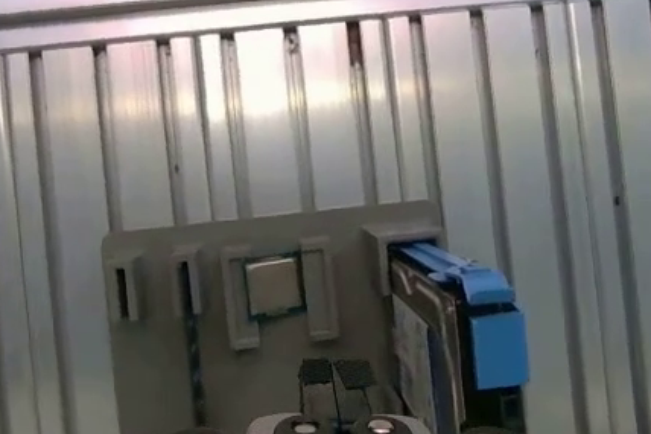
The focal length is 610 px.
What distance separates the processor chip from the camera, in mm?
roughly 358 mm
Let's figure out how wide the processor chip is. Give it in mm.
roughly 31 mm
What is the direct line distance between the holder at column 160, row 424 and the processor chip at column 271, row 288, in mm?
roughly 106 mm
